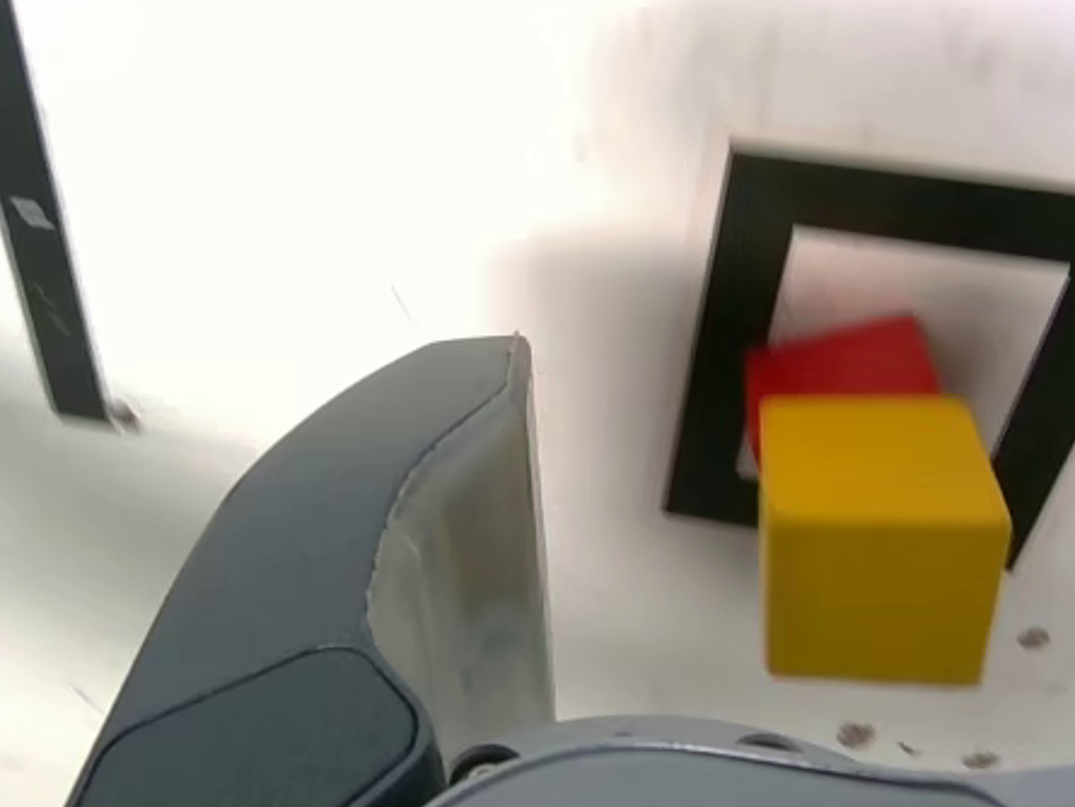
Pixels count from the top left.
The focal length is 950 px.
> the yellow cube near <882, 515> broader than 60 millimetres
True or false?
False.
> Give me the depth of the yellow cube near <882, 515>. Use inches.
The camera is 6.4 inches from the yellow cube near <882, 515>.
